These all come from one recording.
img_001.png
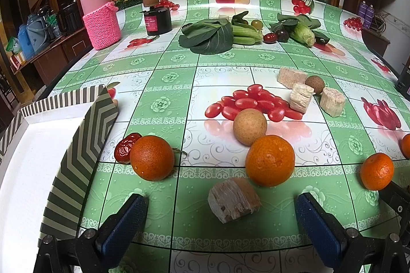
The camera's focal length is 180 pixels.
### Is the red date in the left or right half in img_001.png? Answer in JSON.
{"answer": "left"}

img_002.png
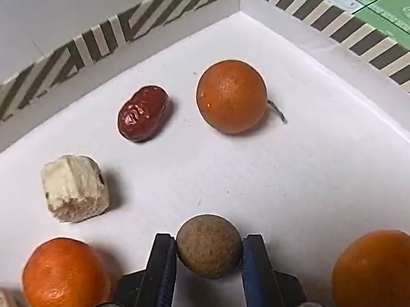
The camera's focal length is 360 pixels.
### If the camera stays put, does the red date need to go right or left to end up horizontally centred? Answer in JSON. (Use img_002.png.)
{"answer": "right"}

